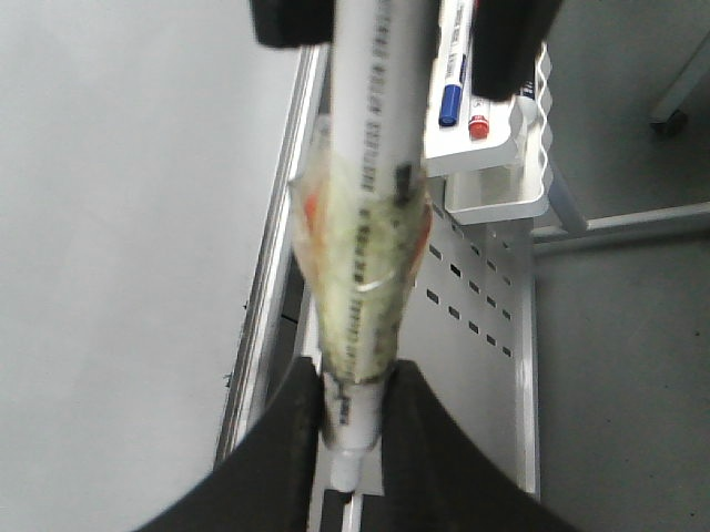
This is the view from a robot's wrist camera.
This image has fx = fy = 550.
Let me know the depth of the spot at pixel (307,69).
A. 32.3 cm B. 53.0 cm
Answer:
A
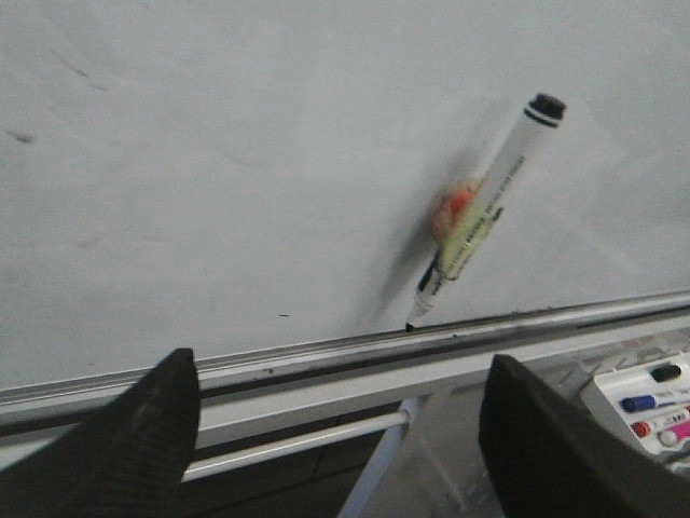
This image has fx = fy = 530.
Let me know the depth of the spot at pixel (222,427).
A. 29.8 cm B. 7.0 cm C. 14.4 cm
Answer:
A
